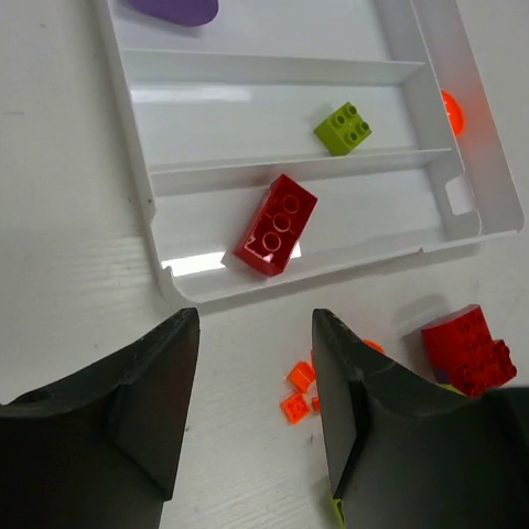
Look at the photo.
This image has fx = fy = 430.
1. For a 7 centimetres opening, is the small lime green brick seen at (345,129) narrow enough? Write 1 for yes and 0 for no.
1
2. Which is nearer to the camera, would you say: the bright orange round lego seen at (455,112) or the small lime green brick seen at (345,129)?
The small lime green brick.
